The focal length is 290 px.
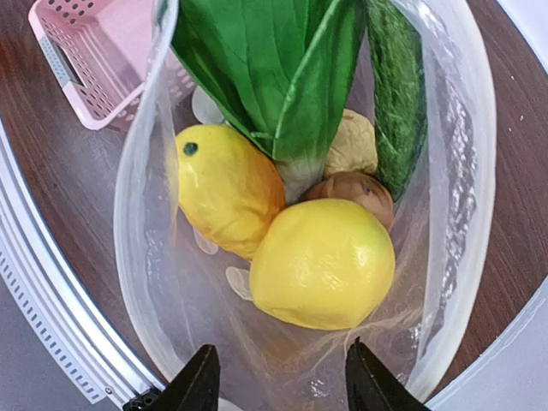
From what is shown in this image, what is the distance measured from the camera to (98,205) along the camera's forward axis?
0.904ft

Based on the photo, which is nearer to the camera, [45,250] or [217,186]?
[217,186]

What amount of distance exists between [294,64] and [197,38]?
0.041 metres

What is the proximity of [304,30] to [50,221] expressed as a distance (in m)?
0.344

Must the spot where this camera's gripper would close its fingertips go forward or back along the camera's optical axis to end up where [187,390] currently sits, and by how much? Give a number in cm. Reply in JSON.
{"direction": "back", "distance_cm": 2.7}

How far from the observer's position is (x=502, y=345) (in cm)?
30.1

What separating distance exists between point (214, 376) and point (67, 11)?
0.394m

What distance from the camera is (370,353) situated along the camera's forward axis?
78mm

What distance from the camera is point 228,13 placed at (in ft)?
0.295

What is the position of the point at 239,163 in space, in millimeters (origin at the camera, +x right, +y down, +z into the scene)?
(-20, -20, 146)

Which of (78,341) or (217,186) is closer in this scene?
(217,186)

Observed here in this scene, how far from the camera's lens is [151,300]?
0.280 meters

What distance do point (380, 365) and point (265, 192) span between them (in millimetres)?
104

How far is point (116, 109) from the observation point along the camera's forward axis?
0.194 m

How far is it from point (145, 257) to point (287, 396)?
8.79 inches

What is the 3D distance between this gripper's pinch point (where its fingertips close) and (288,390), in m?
0.249

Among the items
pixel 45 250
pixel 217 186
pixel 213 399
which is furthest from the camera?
pixel 45 250

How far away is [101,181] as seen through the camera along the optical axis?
0.903 ft

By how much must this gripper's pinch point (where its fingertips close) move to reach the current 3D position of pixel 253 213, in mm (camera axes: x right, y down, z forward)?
(-14, -49, 58)

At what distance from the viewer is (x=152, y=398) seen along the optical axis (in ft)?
0.896

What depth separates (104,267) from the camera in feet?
0.907

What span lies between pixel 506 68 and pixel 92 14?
1.822 ft

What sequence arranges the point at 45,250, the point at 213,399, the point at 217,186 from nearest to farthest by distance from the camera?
the point at 213,399 → the point at 217,186 → the point at 45,250

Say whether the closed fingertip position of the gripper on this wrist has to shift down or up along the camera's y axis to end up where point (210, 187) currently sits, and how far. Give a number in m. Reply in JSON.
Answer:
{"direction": "up", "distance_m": 0.063}

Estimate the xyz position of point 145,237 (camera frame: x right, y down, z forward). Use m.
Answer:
(-0.138, 0.035, 0.278)

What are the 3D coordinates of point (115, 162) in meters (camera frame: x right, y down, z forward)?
(-0.174, -0.044, 0.276)

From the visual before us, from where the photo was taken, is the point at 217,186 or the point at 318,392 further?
the point at 318,392
